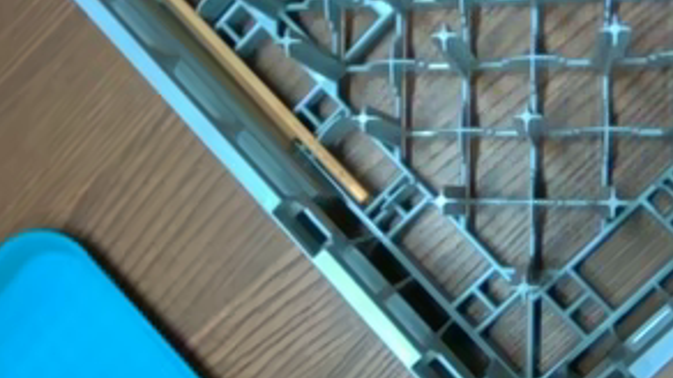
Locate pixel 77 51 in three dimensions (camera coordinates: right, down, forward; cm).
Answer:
(-16.8, -8.9, 50.0)

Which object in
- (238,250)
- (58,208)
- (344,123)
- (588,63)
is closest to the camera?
(588,63)

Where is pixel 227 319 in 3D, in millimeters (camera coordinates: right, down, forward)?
(-67, 81, 466)

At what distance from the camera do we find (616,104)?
39.2 cm

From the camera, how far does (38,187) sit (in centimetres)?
50.7

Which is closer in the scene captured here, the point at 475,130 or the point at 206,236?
the point at 475,130

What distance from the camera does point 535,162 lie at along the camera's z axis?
40.2cm

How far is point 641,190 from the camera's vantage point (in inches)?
15.21

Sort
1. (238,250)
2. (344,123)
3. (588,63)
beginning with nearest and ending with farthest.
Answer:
(588,63), (344,123), (238,250)

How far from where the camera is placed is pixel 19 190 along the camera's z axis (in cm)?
51.2

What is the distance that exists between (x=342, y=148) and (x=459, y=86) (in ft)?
0.25

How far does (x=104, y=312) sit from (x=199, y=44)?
0.18 metres

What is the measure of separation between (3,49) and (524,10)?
344mm

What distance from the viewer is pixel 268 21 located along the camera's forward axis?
439 millimetres

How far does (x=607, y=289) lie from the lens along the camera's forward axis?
0.39 metres

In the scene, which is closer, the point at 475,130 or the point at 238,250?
the point at 475,130

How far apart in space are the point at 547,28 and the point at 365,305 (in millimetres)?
186

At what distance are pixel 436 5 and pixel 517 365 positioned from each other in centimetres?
20.2

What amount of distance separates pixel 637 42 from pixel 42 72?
14.65 inches

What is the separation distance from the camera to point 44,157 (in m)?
0.51

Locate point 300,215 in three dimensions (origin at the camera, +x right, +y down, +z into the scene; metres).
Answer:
(-0.016, 0.012, 0.349)

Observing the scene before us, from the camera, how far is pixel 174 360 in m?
0.47

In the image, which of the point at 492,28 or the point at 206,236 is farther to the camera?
the point at 206,236
